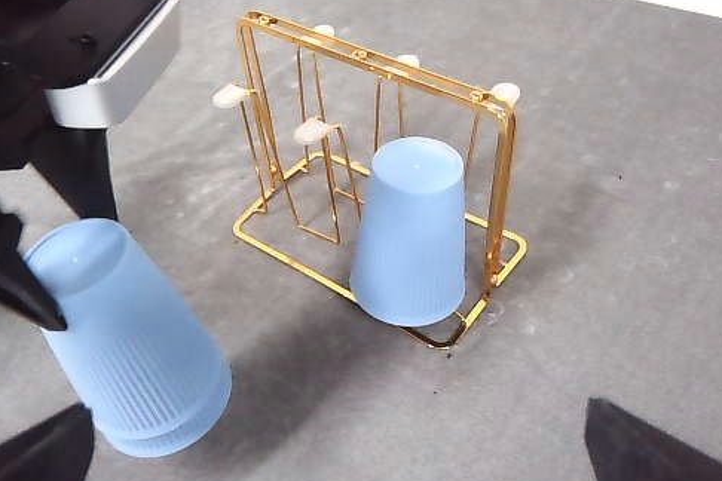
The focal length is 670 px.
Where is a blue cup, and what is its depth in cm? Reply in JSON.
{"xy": [140, 360], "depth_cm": 34.3}
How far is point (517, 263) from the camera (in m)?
0.532
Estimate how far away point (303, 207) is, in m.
0.605
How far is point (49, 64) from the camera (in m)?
0.247
